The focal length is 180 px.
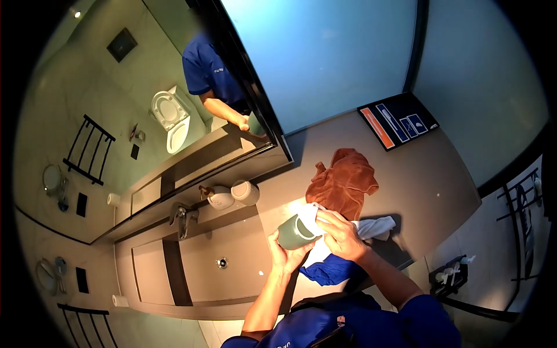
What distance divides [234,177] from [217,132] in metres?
0.357

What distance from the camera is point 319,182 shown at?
60.1cm

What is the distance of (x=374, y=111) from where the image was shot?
0.677m

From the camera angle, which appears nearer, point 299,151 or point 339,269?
point 339,269

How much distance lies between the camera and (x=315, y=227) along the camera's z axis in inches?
15.54

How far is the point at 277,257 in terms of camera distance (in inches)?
16.30

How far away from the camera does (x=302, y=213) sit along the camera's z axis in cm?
40.5

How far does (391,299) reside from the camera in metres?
0.302

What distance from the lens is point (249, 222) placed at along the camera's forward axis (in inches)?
30.55

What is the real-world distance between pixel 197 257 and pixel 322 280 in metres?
0.634

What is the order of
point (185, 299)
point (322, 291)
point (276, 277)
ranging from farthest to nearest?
point (185, 299)
point (322, 291)
point (276, 277)

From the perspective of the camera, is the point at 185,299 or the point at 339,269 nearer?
the point at 339,269

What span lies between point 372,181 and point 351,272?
31.0 cm

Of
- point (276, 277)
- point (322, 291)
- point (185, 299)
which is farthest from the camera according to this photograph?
point (185, 299)

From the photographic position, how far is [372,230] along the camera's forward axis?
1.620 feet

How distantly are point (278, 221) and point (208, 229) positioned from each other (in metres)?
0.438

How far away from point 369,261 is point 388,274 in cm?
6.0

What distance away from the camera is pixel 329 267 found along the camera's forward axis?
0.495 m

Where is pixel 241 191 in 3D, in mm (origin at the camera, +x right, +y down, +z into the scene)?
(-145, 53, 595)

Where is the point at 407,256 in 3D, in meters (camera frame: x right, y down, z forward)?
(0.482, 0.317, 0.524)

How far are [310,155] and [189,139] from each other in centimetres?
152.0

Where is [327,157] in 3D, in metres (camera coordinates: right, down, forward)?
(0.162, -0.071, 0.663)
